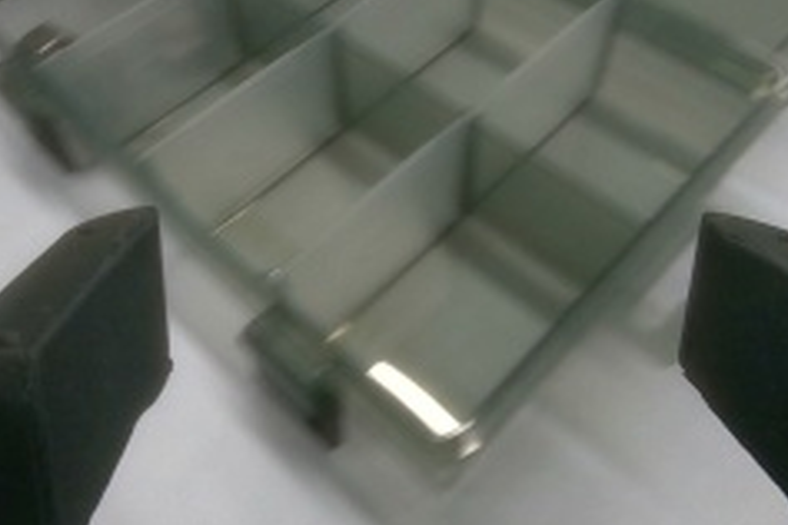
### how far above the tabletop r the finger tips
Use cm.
7.6 centimeters

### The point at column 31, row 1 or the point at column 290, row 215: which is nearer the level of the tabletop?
the point at column 290, row 215

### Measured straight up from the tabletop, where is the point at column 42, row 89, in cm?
3.5 centimeters

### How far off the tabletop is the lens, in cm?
17.3 centimeters

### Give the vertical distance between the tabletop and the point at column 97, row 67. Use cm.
3.2 centimeters

